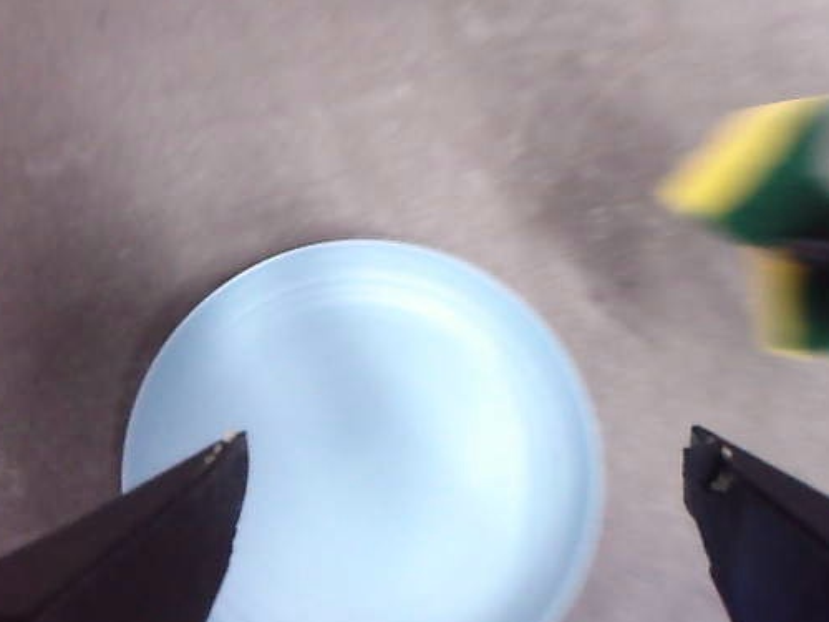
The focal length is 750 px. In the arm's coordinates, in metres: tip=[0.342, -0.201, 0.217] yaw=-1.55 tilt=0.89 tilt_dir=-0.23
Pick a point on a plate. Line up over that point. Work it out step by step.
Plate: at (423, 513)
Going straight down, the gripper lands at: (320, 603)
Gap right in the picture ≈ 0.041 m
Gap up in the picture ≈ 0.038 m
Picture right, in the arm's axes = (cos(yaw), sin(yaw)) = (cos(-1.55), sin(-1.55)) = (0.021, -1.000)
Picture up, in the arm's axes = (-sin(yaw), cos(yaw)) = (1.000, 0.021)
Move = gap right × picture right + gap up × picture up = 0.041 × (0.021, -1.000) + 0.038 × (1.000, 0.021) = (0.039, -0.040) m
Goal = tip + move = (0.342, -0.201) + (0.039, -0.040) = (0.381, -0.241) m
Length of the move = √(0.039² + (-0.040)²) = 0.056 m
Lined up to begin with (within 0.02 m)? 0.056 ≥ 0.02, so no
